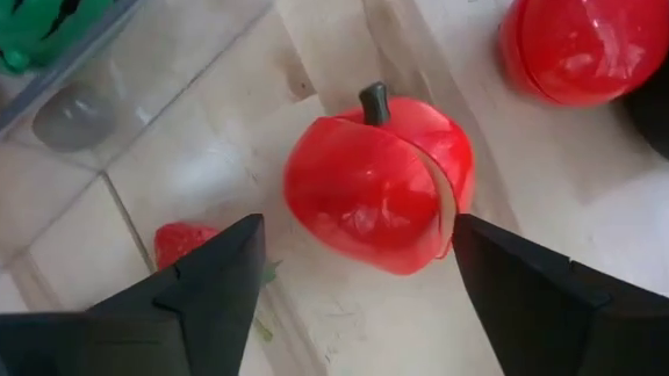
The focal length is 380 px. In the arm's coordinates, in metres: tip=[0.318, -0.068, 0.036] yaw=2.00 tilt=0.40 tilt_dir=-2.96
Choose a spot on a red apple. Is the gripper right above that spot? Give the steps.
Red apple: pixel (376, 192)
Spot straight below the gripper: (370, 230)
Offset right in the image ≈ 0.001 m
Offset up in the image ≈ 0.012 m
Image right, in the arm's axes = (cos(yaw), sin(yaw)) = (cos(2.00), sin(2.00)) = (-0.416, 0.909)
Image up, in the arm's axes = (-sin(yaw), cos(yaw)) = (-0.909, -0.416)
Move = offset right · image right + offset up · image up = 0.001 · (-0.416, 0.909) + 0.012 · (-0.909, -0.416) = (-0.011, -0.004) m
Goal = tip + move = (0.318, -0.068) + (-0.011, -0.004) = (0.307, -0.072) m
Distance to move = √((-0.011)² + (-0.004)²) = 0.012 m
Lined up (within 0.02 m)? 0.012 < 0.02, so yes
